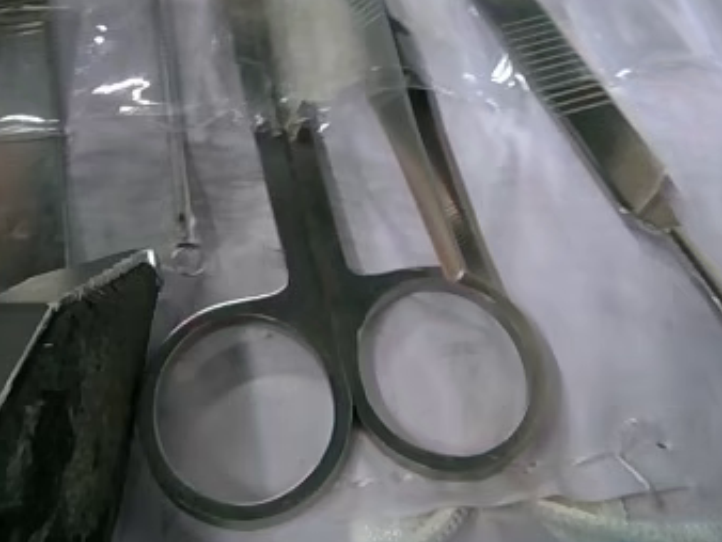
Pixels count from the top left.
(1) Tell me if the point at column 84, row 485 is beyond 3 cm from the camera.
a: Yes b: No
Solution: a
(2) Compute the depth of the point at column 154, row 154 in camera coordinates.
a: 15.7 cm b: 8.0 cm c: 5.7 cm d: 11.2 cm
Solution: d
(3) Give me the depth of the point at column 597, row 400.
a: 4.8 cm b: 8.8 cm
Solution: b
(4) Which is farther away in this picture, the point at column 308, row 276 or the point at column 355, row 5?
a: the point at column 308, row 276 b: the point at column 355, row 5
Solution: b
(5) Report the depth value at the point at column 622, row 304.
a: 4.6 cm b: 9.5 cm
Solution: b
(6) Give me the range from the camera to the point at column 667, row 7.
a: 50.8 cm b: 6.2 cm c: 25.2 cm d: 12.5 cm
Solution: d
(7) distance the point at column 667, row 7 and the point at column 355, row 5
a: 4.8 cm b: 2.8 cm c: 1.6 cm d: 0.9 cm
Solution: a
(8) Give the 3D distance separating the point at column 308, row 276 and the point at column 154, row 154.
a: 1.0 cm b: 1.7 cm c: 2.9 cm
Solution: c
